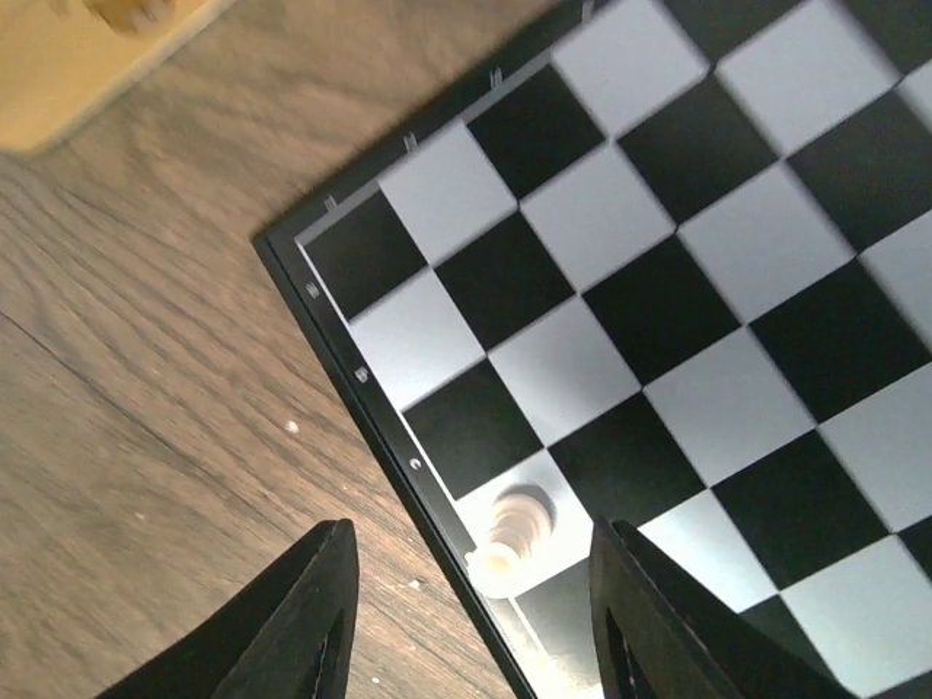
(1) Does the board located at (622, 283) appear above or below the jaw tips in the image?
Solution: above
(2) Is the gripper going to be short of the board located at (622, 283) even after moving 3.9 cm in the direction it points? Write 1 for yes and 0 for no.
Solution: 1
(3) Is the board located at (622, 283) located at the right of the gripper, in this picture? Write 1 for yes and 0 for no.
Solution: 1
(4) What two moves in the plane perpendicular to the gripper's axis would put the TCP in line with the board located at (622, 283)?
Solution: 4.2 cm right and 2.1 cm up
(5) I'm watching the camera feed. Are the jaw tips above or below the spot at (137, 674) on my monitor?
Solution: above
